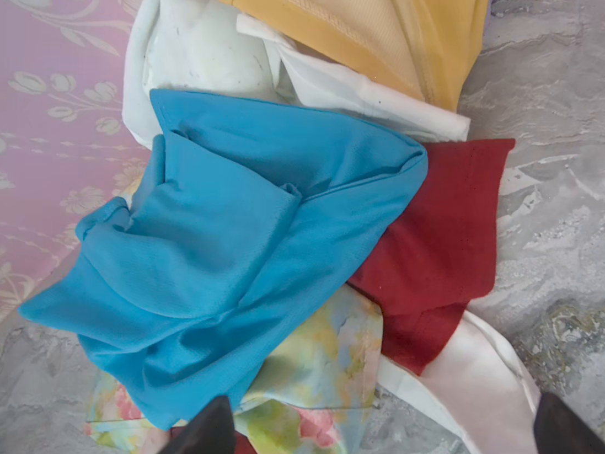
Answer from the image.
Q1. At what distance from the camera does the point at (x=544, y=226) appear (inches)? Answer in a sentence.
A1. Measured from the camera, the point at (x=544, y=226) is 9.0in away.

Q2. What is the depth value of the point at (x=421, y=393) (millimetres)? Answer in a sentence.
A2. From where the picture was taken, the point at (x=421, y=393) is about 251mm away.

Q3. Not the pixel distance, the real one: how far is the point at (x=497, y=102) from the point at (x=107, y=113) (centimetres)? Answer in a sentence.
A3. As the crow flies, the point at (x=497, y=102) to the point at (x=107, y=113) is 38.7cm.

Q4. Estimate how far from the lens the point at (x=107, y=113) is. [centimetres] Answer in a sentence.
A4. Looking through the camera, the point at (x=107, y=113) is about 43.1cm away.

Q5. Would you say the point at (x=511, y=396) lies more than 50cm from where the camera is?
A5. No.

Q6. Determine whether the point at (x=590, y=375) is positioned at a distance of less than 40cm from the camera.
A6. Yes.

